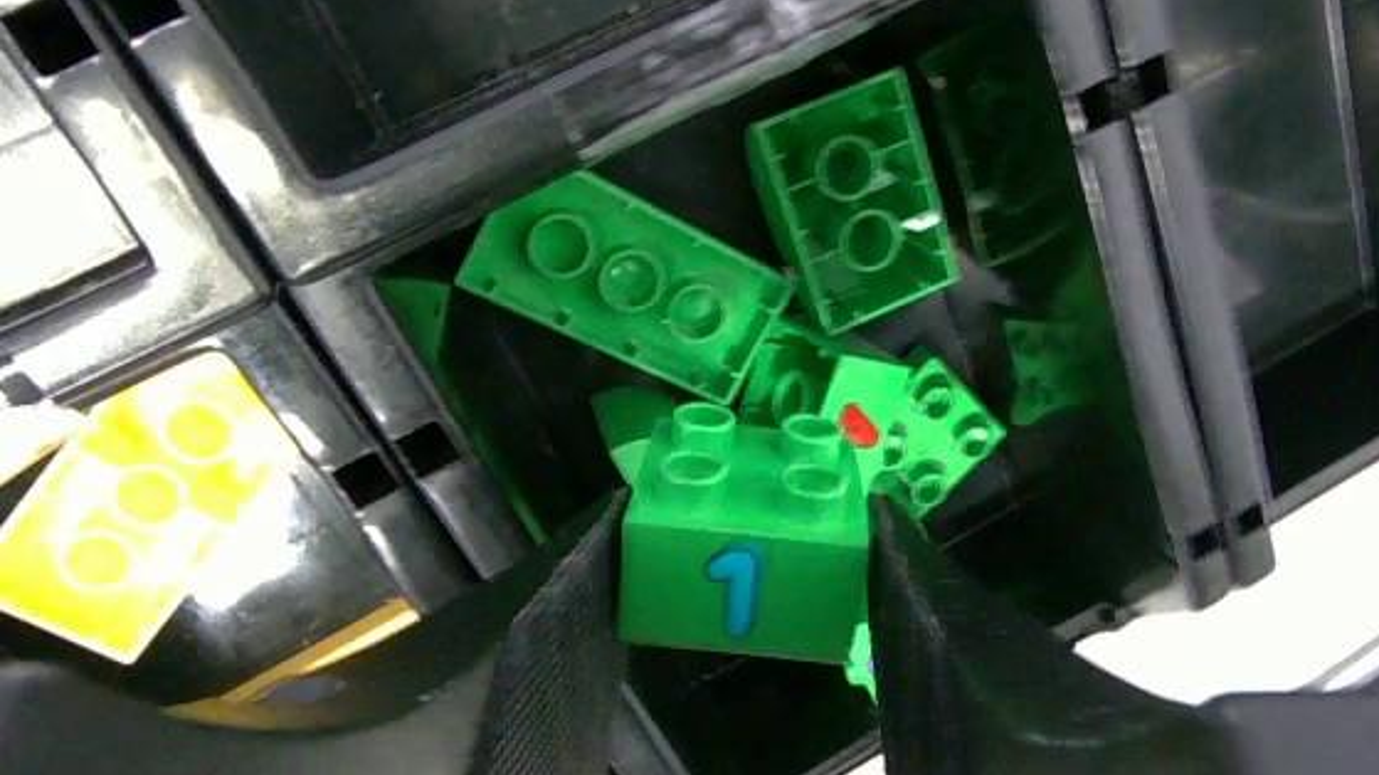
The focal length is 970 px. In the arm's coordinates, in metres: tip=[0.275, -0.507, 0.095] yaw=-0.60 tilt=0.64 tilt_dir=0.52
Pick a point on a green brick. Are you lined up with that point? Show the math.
Green brick: at (741, 534)
Where the gripper would land, going straight down: (747, 506)
Error right in the picture ≈ -0.006 m
Error up in the picture ≈ 0.005 m, ignoring height (the point only appears below the landing spot because of the viewpoint)
Picture right, in the arm's axes = (cos(yaw), sin(yaw)) = (cos(-0.60), sin(-0.60)) = (0.825, -0.565)
Picture up, in the arm's axes = (-sin(yaw), cos(yaw)) = (0.565, 0.825)
Move = error right × picture right + error up × picture up = -0.006 × (0.825, -0.565) + 0.005 × (0.565, 0.825) = (-0.002, 0.008) m
New position = tip + move = (0.275, -0.507) + (-0.002, 0.008) = (0.273, -0.499) m
Length of the move = √((-0.002)² + 0.008²) = 0.008 m
Lined up (within 0.02 m)? 0.008 < 0.02, so yes
